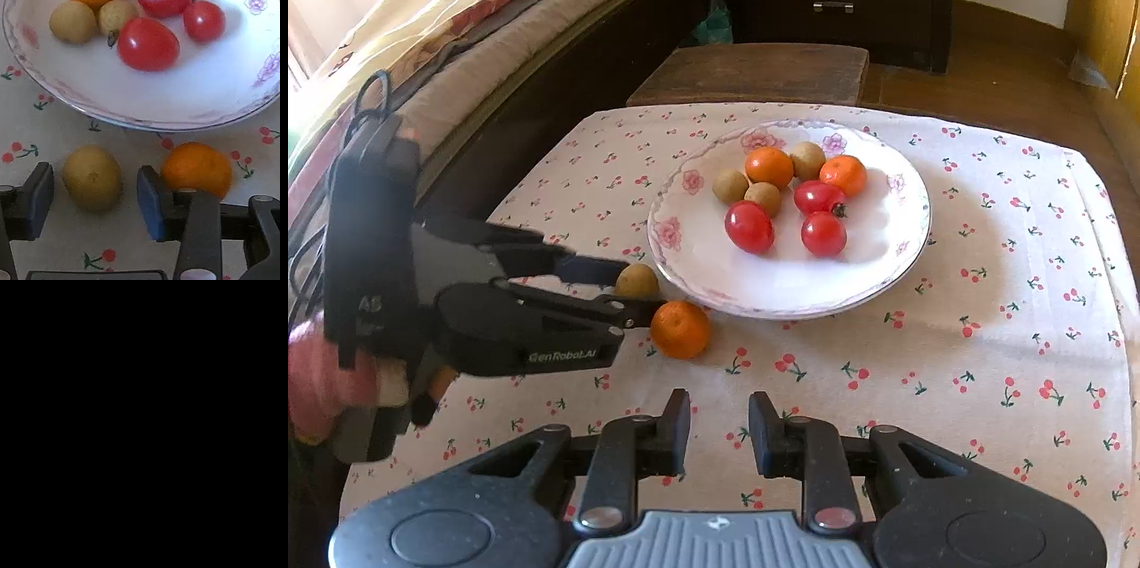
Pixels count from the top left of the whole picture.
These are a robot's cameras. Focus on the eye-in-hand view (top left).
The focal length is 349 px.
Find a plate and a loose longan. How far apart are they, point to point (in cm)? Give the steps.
Plate: at (47, 78), depth ~ 17.6 cm
Loose longan: at (93, 177), depth ~ 14.8 cm
Offset across the image ~ 5.0 cm
Depth offset = 17.6 - 14.8 = 2.8 cm
Straight-line distance = sqrt(offset across the image**2 + depth offset**2) = sqrt(5.0**2 + 2.8**2) = 5.7 cm
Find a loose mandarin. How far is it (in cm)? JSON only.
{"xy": [197, 169], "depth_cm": 14.7}
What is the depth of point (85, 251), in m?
0.148
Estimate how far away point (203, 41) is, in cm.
22.0
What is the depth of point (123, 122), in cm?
15.1
